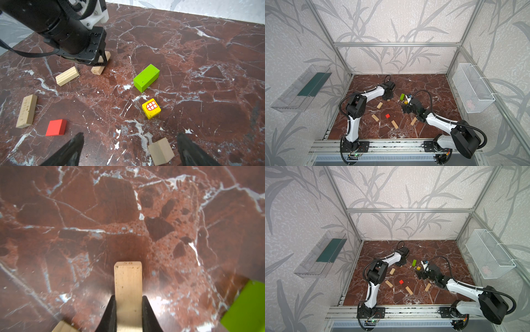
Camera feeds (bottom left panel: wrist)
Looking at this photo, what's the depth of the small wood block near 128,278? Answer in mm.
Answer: Estimated at 82 mm.
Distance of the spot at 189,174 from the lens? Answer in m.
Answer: The camera is 0.092 m from the spot at 189,174.
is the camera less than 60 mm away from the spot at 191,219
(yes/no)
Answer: No
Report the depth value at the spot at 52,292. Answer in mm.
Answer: About 106 mm.
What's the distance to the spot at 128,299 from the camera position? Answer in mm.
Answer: It's roughly 83 mm from the lens.
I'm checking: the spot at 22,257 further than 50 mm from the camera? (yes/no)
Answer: Yes
